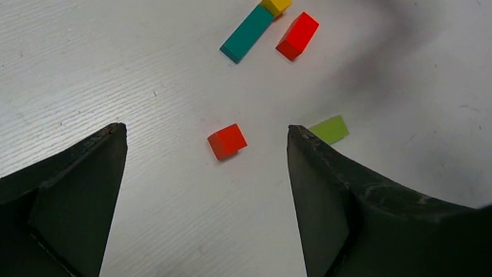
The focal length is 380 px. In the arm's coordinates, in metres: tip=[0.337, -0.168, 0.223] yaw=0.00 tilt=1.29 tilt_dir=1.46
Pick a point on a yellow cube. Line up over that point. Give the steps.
Yellow cube: pixel (277, 1)
Where the gripper would land: (128, 192)
Error right in the image ~ 0.144 m
Error up in the image ~ 0.215 m
Image right, in the arm's axes = (cos(yaw), sin(yaw)) = (cos(0.00), sin(0.00)) = (1.000, 0.000)
Image up, in the arm's axes = (-sin(yaw), cos(yaw)) = (0.000, 1.000)
Move = error right * image right + error up * image up = 0.144 * (1.000, 0.000) + 0.215 * (0.000, 1.000) = (0.144, 0.215) m
Target = tip + move = (0.337, -0.168) + (0.144, 0.215) = (0.481, 0.047) m
Length of the move = sqrt(0.144**2 + 0.215**2) = 0.259 m
Already lined up (within 0.02 m)? 0.259 >= 0.02, so no
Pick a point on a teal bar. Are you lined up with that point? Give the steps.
Teal bar: pixel (258, 20)
Where the gripper would land: (128, 192)
Error right in the image ~ 0.125 m
Error up in the image ~ 0.192 m
Image right, in the arm's axes = (cos(yaw), sin(yaw)) = (cos(0.00), sin(0.00)) = (1.000, 0.000)
Image up, in the arm's axes = (-sin(yaw), cos(yaw)) = (0.000, 1.000)
Move = error right * image right + error up * image up = 0.125 * (1.000, 0.000) + 0.192 * (0.000, 1.000) = (0.125, 0.192) m
Target = tip + move = (0.337, -0.168) + (0.125, 0.192) = (0.462, 0.024) m
Length of the move = sqrt(0.125**2 + 0.192**2) = 0.229 m
Lined up (within 0.02 m)? 0.229 >= 0.02, so no
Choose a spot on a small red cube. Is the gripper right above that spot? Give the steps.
Small red cube: pixel (226, 141)
Where the gripper would land: (128, 192)
Error right in the image ~ 0.083 m
Error up in the image ~ 0.047 m
Image right, in the arm's axes = (cos(yaw), sin(yaw)) = (cos(0.00), sin(0.00)) = (1.000, 0.000)
Image up, in the arm's axes = (-sin(yaw), cos(yaw)) = (0.000, 1.000)
Move = error right * image right + error up * image up = 0.083 * (1.000, 0.000) + 0.047 * (0.000, 1.000) = (0.083, 0.047) m
Target = tip + move = (0.337, -0.168) + (0.083, 0.047) = (0.420, -0.121) m
Length of the move = sqrt(0.083**2 + 0.047**2) = 0.095 m
Lined up (within 0.02 m)? 0.095 >= 0.02, so no
